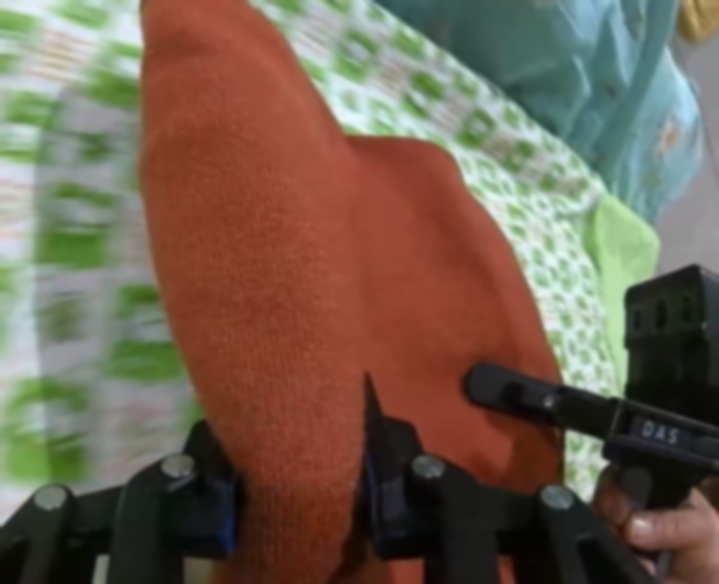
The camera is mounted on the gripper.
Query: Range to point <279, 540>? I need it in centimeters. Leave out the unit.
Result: 7.8
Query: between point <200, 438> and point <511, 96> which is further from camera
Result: point <511, 96>
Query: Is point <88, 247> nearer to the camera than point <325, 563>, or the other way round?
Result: point <325, 563>
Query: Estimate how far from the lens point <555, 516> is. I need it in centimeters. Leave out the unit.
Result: 7.0
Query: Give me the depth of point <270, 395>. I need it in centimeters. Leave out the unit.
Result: 8.4
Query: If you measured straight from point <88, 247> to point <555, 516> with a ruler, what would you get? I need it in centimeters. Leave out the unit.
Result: 18.7
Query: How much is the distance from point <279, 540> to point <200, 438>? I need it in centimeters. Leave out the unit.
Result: 2.9
